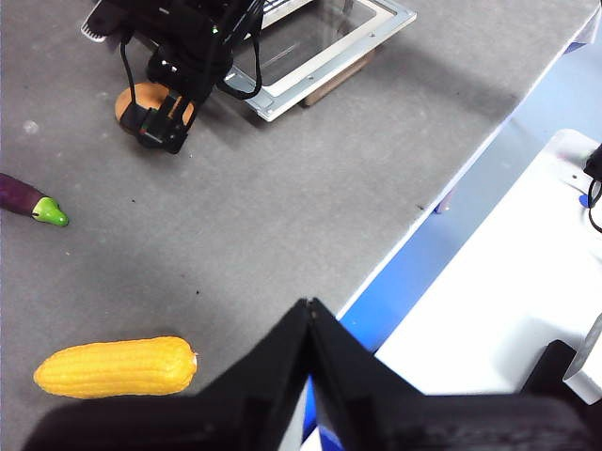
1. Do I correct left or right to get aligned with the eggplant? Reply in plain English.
I'm going with left.
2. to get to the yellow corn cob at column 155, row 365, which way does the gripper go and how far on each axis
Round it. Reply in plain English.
I'd say 13 centimetres left, 16 centimetres down and 19 centimetres forward.
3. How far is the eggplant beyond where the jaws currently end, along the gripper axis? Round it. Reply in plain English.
The eggplant: 32 centimetres.
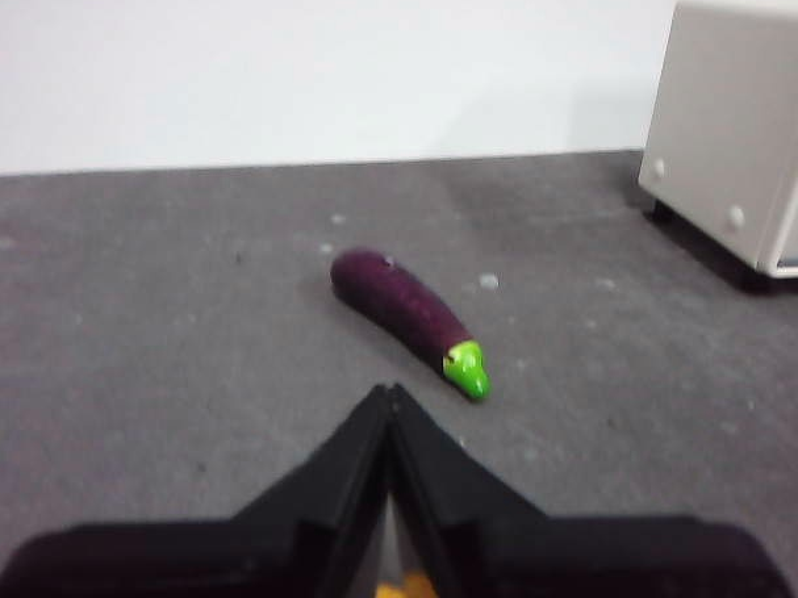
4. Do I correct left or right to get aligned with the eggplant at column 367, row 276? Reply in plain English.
I'm going with left.
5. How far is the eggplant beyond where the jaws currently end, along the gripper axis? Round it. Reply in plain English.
The eggplant: 28 centimetres.
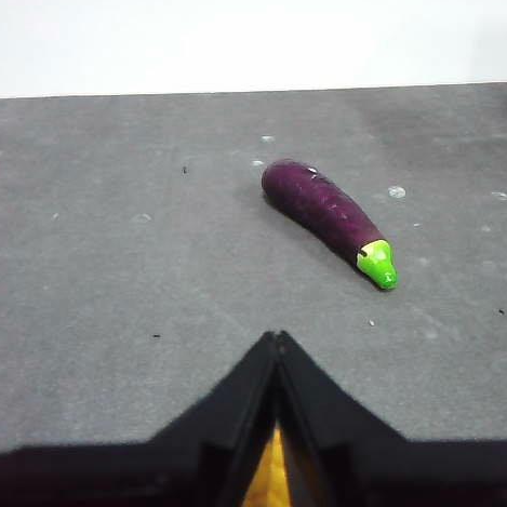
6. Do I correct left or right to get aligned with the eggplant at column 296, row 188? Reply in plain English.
I'm going with right.
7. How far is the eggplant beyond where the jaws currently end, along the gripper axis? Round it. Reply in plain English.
The eggplant: 28 centimetres.
